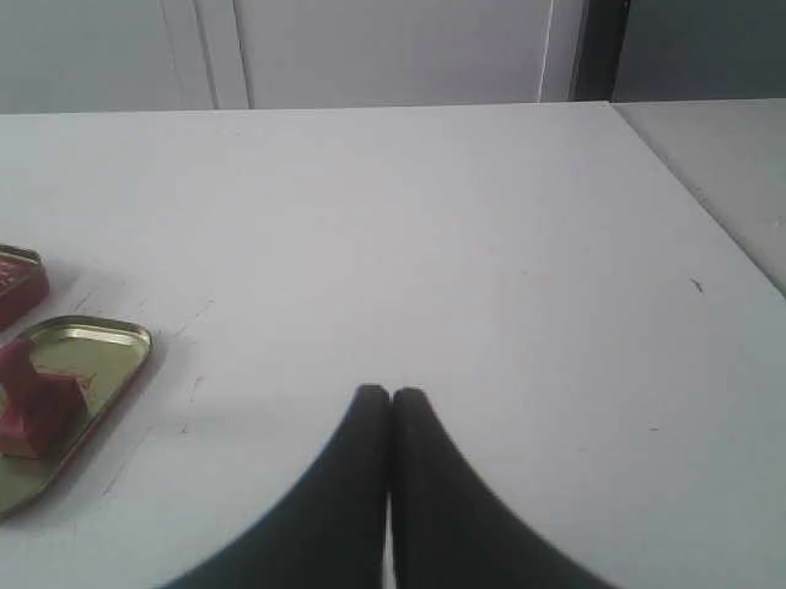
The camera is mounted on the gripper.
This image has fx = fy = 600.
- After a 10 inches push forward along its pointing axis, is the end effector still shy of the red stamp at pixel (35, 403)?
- no
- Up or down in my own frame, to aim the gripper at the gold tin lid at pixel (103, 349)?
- down
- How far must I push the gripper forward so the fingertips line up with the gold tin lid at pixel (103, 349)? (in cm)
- 23.8 centimeters
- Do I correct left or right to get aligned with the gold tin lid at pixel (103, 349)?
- left
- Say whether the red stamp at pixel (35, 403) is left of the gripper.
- yes
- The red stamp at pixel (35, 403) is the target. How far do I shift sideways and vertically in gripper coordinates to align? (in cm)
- 18.2 centimeters left, 10.4 centimeters down
